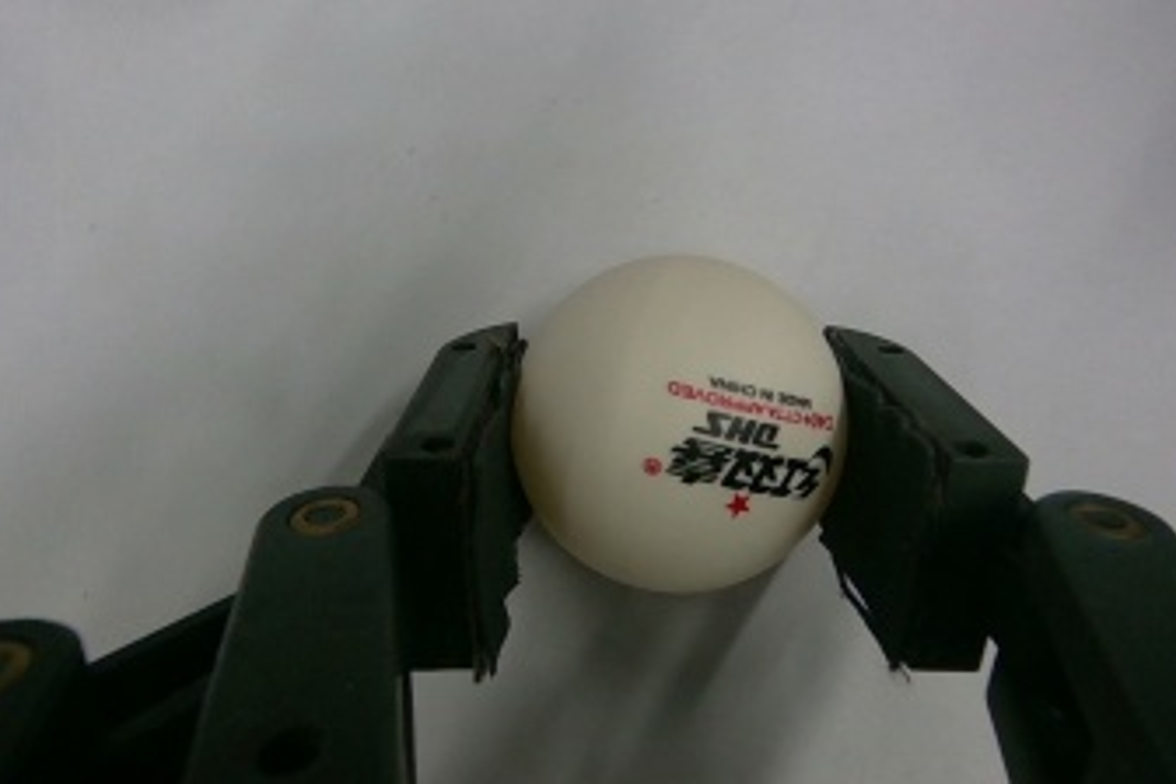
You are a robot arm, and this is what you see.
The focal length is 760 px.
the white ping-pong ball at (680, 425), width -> about 3.3 cm
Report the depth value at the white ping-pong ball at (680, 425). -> about 6.6 cm
